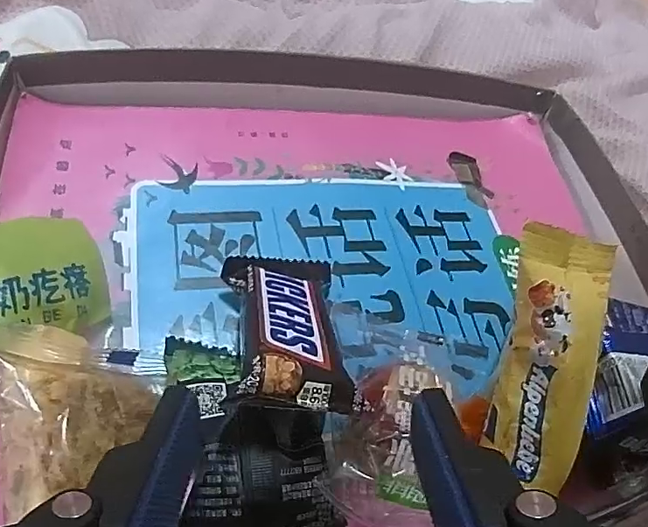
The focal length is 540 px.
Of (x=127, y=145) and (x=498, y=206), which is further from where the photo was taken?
(x=498, y=206)

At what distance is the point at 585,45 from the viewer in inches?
14.87

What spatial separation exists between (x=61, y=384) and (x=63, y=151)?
134mm

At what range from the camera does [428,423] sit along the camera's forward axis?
0.104 meters

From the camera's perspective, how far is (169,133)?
233 mm

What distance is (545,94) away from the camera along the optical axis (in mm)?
292

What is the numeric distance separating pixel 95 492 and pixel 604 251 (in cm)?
15.1

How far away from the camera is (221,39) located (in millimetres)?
284

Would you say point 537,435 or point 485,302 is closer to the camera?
point 537,435

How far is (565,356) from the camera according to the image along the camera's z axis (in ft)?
0.449

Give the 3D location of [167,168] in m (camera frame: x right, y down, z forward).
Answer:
(-0.067, -0.041, 0.222)

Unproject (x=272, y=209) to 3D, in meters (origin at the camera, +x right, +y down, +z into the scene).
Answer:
(-0.021, -0.022, 0.224)

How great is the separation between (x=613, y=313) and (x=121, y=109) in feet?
0.739

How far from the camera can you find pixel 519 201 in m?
0.266

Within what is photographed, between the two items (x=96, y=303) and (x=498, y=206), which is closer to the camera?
(x=96, y=303)

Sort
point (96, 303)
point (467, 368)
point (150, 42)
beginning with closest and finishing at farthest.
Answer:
point (96, 303) → point (467, 368) → point (150, 42)

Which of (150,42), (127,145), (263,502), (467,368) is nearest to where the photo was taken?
(263,502)

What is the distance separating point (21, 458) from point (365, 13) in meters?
0.316

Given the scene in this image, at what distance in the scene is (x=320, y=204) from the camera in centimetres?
23.1

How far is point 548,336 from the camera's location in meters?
0.140

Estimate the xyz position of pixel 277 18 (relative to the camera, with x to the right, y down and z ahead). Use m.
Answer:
(-0.028, -0.149, 0.304)

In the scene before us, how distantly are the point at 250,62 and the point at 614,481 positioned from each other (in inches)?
9.37

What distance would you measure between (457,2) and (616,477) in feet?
1.116
